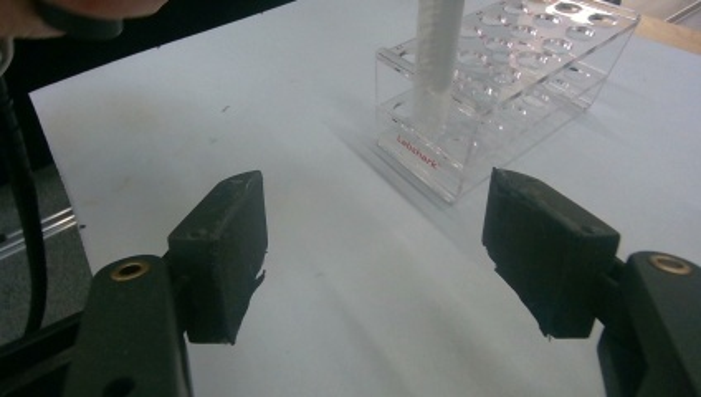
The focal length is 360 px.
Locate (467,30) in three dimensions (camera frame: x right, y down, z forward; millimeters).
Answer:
(76, -109, 231)

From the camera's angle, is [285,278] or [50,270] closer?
[285,278]

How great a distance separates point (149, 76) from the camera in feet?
1.117

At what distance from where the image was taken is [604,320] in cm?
7.2

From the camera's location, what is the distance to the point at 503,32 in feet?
0.745

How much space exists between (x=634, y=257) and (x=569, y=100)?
8.53 inches

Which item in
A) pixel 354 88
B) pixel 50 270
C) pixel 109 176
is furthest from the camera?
pixel 50 270

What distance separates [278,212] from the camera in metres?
0.232

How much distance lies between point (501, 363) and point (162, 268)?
159mm

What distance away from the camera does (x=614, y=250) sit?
7.2 centimetres

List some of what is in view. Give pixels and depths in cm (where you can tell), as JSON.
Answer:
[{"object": "clear rack", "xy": [511, 75]}, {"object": "tube", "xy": [433, 57], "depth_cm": 20.4}]

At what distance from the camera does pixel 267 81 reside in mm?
328

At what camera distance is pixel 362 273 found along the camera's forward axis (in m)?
0.201

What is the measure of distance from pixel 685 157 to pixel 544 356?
187mm

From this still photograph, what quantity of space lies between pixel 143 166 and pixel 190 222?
0.225m

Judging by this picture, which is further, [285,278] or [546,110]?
[546,110]

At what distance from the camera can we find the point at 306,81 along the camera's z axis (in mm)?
325

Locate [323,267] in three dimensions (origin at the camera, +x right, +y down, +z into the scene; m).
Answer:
(-0.015, 0.039, 0.205)
